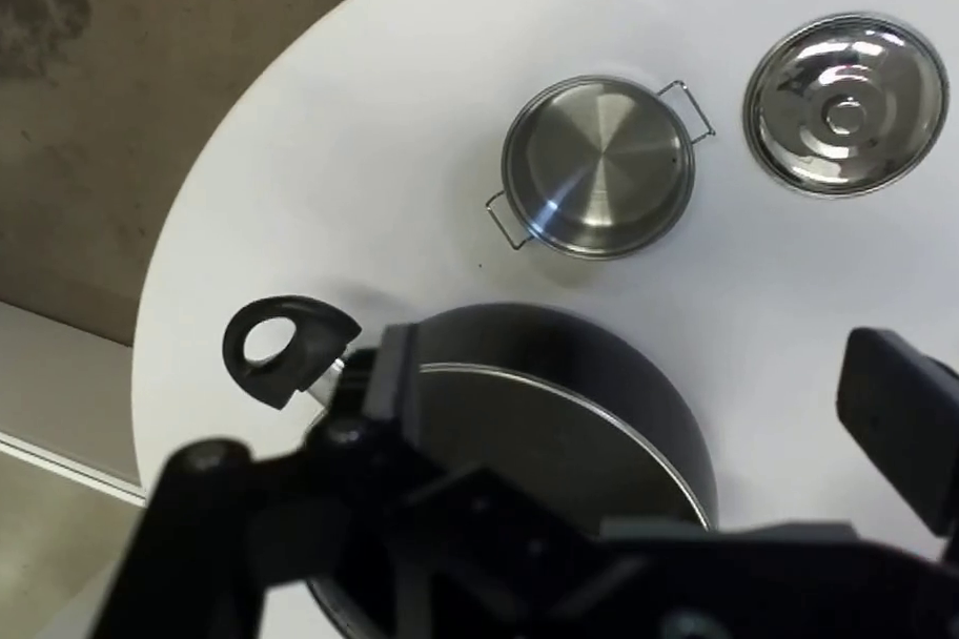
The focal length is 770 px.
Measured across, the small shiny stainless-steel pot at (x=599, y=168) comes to 0.11 meters.
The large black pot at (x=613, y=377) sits 0.41 meters from the camera.
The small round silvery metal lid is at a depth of 0.40 meters.
